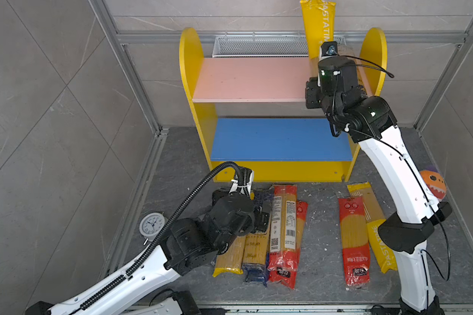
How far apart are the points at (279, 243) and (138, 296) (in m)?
0.459
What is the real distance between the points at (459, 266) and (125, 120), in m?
1.234
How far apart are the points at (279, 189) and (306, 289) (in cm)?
32.5
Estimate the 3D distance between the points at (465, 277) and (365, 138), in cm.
67.7
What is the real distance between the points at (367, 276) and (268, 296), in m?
0.296
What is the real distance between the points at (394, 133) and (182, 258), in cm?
42.2
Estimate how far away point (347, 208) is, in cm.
94.5
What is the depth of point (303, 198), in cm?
101.1
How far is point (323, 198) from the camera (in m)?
1.009
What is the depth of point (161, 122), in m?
1.256
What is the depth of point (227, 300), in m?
0.796
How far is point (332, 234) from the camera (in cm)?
91.5
